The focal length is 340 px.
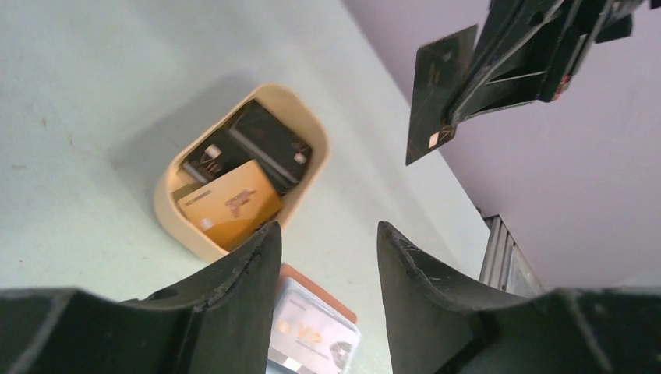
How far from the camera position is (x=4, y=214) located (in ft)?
0.671

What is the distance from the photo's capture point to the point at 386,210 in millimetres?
471

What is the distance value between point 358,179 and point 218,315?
39.5cm

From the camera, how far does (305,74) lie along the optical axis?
0.457 m

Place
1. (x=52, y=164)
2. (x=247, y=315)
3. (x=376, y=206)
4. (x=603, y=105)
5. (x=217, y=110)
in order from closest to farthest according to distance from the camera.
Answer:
(x=247, y=315), (x=52, y=164), (x=217, y=110), (x=376, y=206), (x=603, y=105)

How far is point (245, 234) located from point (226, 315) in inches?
9.11

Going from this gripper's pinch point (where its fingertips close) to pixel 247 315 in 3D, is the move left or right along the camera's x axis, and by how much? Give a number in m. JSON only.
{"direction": "left", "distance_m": 0.020}

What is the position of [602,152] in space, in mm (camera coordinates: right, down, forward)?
(478, -64, 586)

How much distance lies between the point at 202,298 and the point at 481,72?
0.748 ft

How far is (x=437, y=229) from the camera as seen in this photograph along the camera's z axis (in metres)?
0.547

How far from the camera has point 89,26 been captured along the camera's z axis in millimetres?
281

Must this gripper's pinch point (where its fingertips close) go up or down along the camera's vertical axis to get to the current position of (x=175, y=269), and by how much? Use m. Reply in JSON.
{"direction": "down", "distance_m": 0.045}

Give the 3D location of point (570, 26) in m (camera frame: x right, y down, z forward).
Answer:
(0.164, -0.111, 0.228)

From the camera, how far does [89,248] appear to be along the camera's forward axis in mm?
227

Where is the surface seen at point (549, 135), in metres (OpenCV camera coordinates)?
(0.402, -0.097, 0.614)

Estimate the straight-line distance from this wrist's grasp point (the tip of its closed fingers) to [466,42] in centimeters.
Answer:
15.4

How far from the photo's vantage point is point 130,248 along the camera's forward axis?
24.3 centimetres

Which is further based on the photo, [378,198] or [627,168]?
[627,168]

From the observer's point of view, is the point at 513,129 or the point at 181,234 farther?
the point at 513,129

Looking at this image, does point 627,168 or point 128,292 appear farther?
point 627,168

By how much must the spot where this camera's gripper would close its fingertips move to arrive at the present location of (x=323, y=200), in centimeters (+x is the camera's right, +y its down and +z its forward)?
(-0.9, -0.3, 24.5)

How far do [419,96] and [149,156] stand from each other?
0.219 metres

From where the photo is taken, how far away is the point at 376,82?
1.913ft

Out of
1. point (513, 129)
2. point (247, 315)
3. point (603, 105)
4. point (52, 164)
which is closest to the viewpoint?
point (247, 315)

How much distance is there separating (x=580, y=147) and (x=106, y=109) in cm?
71.3

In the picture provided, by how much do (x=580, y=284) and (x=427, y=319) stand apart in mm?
869

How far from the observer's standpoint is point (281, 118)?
37.0 centimetres
